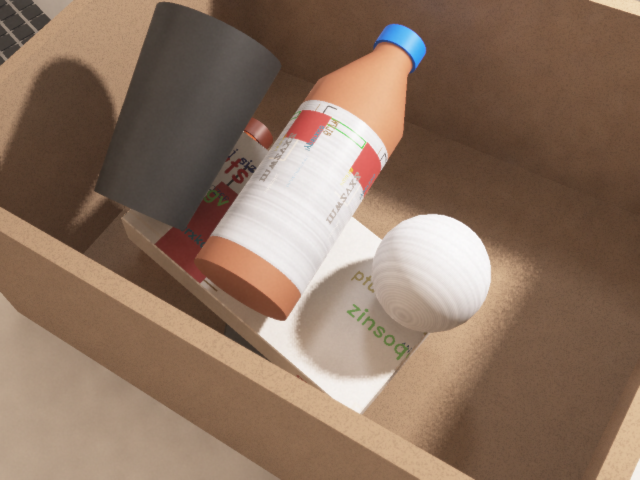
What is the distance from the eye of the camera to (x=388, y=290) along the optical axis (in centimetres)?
42.9

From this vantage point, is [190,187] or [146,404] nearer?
[190,187]

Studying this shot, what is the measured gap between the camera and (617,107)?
1.646ft

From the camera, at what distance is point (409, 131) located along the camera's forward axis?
2.069ft

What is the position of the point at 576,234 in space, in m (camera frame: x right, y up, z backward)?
(0.182, 0.004, -0.563)

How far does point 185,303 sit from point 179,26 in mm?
211

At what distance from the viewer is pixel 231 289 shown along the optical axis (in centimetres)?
45.1

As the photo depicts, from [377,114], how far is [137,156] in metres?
0.136

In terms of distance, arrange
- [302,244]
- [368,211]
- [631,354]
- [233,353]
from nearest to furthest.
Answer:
[233,353] → [302,244] → [631,354] → [368,211]

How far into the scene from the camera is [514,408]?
0.498 meters

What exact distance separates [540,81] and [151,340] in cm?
30.3

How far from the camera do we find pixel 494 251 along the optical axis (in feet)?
1.845

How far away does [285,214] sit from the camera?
42.4cm

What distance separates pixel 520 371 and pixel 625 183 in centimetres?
15.4

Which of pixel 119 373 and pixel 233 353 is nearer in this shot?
pixel 233 353

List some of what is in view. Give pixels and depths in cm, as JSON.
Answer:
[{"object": "bottle", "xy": [313, 179], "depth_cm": 43.1}, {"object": "cup", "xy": [183, 112], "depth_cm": 43.0}]

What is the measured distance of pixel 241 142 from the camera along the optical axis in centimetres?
51.5

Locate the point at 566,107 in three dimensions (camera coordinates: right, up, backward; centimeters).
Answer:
(16.4, 8.8, -52.7)
